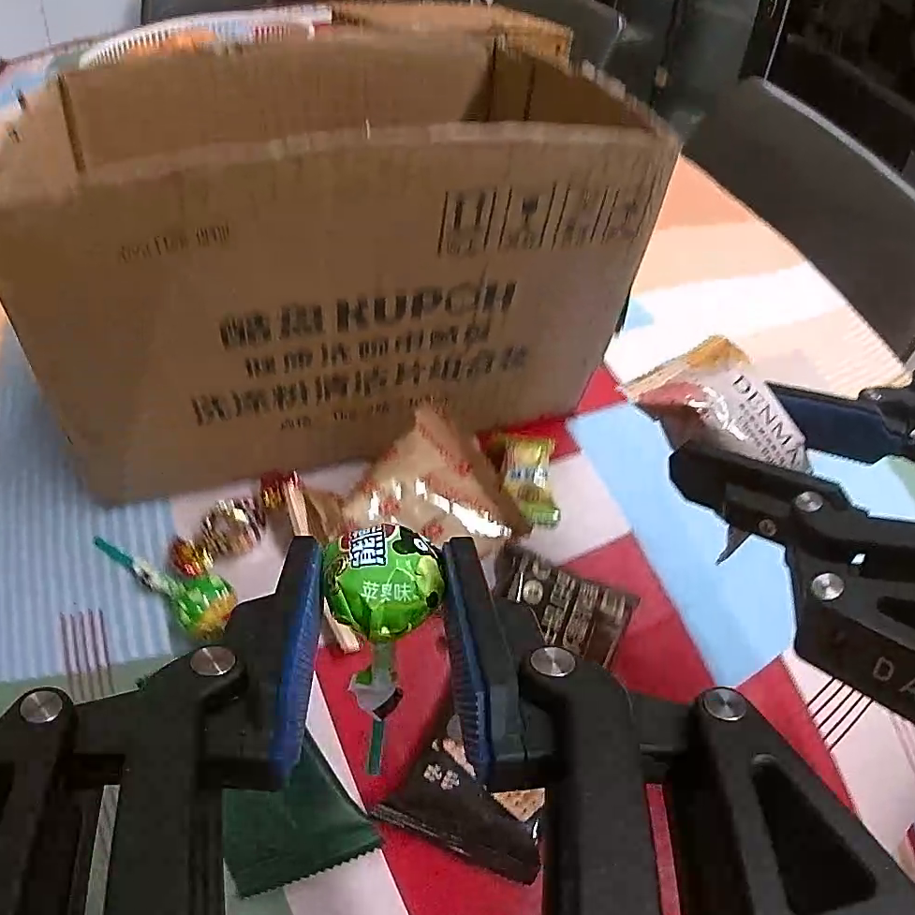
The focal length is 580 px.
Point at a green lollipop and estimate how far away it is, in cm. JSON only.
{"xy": [385, 581], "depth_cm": 10.8}
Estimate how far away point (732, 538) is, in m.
0.145
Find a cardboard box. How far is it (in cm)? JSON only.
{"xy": [249, 251], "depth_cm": 15.8}
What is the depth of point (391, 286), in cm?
18.4
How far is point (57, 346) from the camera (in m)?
0.161
